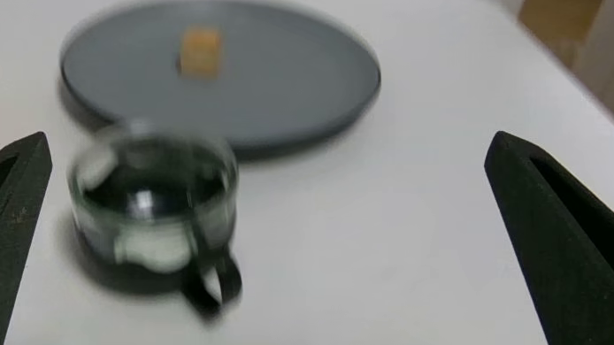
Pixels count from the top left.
Query: Estimate how far from the lens the surface at (137, 159) is. Answer in millimetres.
Result: 274 millimetres from the camera.
Query: How far from the plate at (301, 84) is the cube at (200, 49) in millimetres?
Result: About 78 millimetres apart.
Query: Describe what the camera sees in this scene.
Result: A blurry view shows a white tabletop with a round dark grey plate holding a small tan-brown cube. In front of the plate is a dark, see-through glass cup with a handle. Black gripper fingers show at the left and right edges.
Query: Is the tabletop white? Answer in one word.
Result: Yes
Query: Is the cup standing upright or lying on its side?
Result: Standing upright
